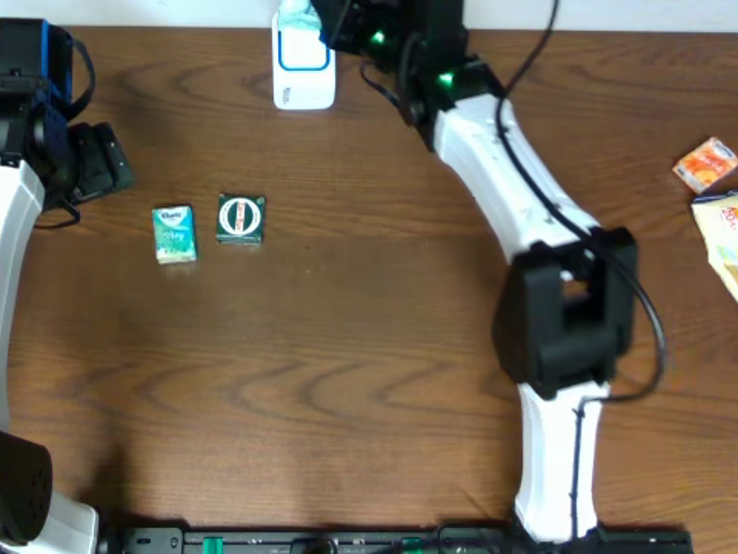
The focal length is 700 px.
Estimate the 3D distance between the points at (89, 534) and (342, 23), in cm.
57.2
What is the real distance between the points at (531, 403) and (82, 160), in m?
0.46
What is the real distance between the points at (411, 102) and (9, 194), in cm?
37.6
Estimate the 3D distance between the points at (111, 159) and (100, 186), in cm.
3.8
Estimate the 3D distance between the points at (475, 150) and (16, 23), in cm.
38.6
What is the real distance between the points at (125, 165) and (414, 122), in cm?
28.2
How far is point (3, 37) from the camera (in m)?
0.54
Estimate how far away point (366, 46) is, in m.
0.75
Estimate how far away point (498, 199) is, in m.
0.58
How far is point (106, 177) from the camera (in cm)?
66.4
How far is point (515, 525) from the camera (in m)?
0.72
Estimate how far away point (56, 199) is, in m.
0.64
